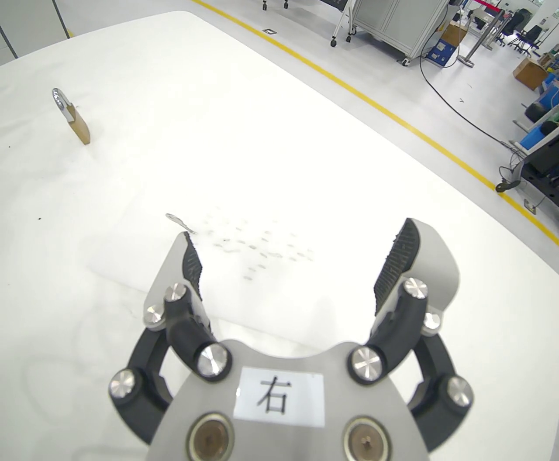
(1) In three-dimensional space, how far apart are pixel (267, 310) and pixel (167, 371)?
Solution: 4.0 inches.
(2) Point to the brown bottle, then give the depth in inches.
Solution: Not in frame.
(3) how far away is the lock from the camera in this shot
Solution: 9.1 inches.
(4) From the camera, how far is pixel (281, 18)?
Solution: 101.9 inches.
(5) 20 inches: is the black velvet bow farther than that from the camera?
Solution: Not in the image.
